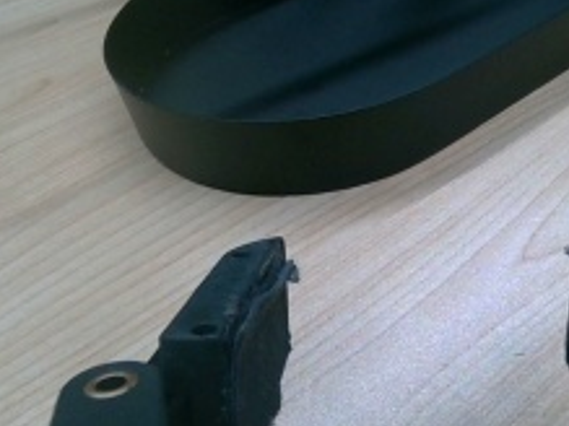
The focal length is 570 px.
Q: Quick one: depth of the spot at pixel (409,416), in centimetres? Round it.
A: 13
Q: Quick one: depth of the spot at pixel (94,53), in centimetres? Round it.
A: 30
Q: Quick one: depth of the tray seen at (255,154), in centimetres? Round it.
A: 19
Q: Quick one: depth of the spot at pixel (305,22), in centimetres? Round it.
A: 28
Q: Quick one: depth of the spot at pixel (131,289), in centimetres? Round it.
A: 18
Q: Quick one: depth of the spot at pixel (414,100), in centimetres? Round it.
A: 18
